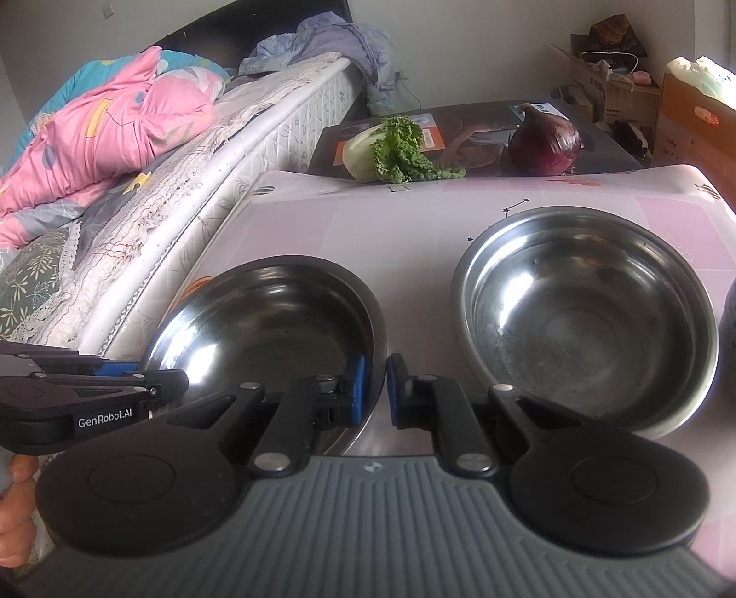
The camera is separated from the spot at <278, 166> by seventy-three centimetres.
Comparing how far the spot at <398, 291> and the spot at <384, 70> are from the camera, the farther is the spot at <384, 70>.
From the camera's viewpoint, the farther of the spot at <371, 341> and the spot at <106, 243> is the spot at <106, 243>.
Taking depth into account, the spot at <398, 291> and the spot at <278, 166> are fifty-nine centimetres apart.
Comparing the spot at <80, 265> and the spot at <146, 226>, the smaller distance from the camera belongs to the spot at <80, 265>.
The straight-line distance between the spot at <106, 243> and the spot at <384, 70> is one hundred eighteen centimetres.
